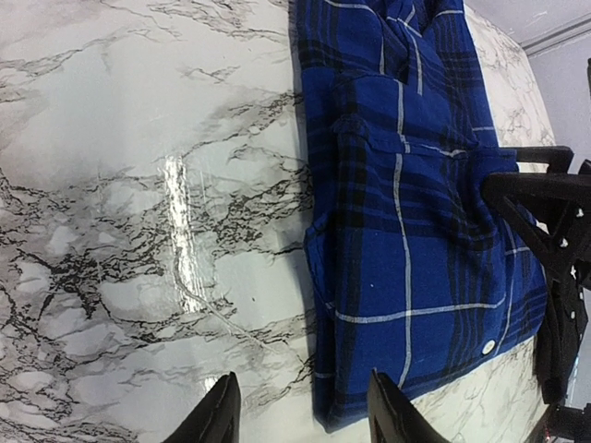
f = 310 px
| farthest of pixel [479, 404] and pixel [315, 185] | Pixel [479, 404]. |
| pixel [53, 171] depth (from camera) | 11.7 centimetres. |
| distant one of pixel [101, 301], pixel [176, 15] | Pixel [176, 15]. |
